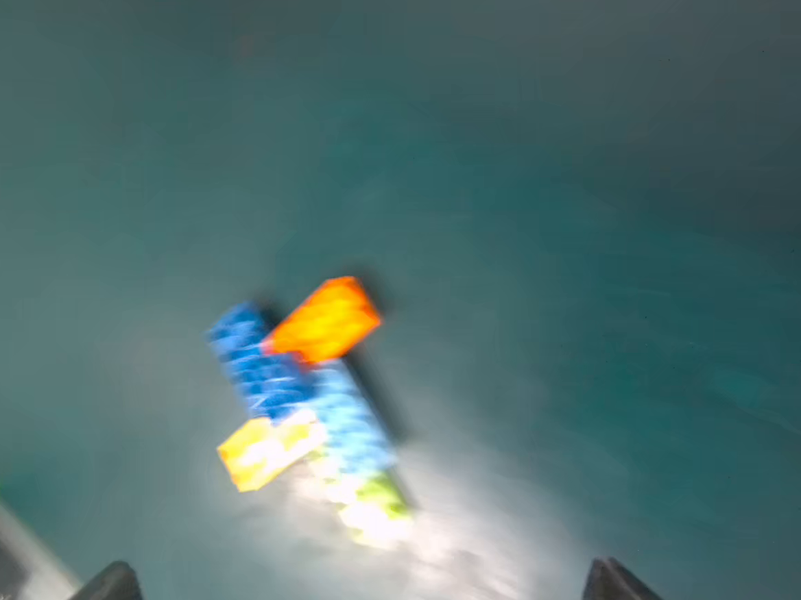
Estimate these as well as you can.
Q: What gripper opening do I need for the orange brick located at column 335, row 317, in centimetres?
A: 5.5
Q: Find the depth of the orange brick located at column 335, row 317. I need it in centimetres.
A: 27.8
